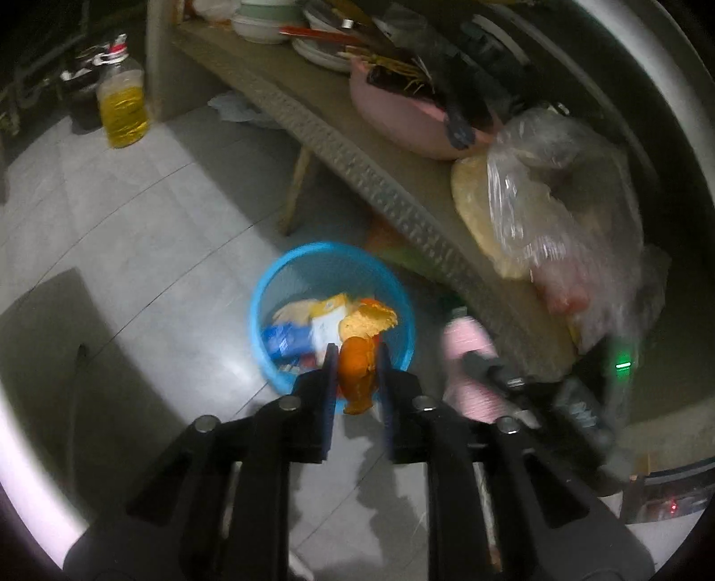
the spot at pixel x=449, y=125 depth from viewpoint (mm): 240
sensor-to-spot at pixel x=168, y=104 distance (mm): 571
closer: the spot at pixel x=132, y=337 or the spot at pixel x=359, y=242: spot at pixel x=132, y=337
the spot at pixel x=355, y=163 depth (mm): 349
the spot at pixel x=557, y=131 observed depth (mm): 194
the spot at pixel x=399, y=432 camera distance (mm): 70
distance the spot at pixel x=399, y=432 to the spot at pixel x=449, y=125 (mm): 280
